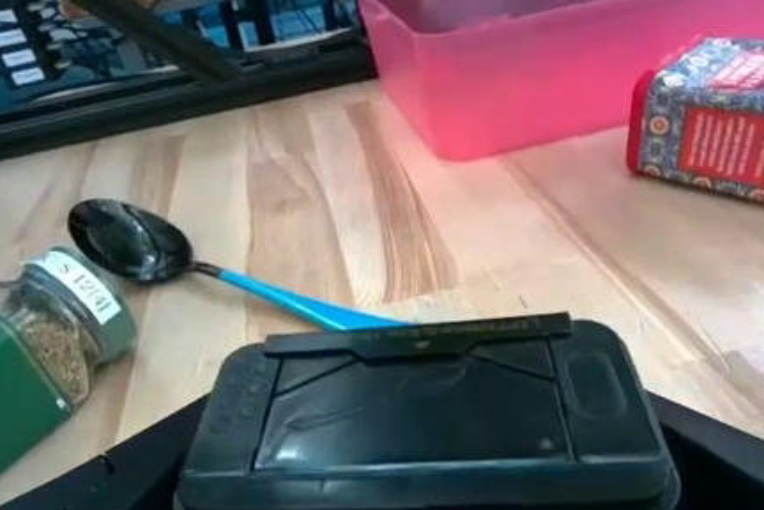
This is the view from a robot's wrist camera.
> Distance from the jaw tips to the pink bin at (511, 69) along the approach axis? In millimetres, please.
205 mm more.
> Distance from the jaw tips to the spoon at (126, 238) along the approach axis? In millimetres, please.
151 mm more.
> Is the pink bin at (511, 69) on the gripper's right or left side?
The pink bin at (511, 69)? right.
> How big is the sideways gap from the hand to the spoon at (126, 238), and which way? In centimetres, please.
My estimate is 12.1 cm to the left.
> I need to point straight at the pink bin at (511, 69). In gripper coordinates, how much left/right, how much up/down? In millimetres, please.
The gripper should go 54 mm to the right and 67 mm up.
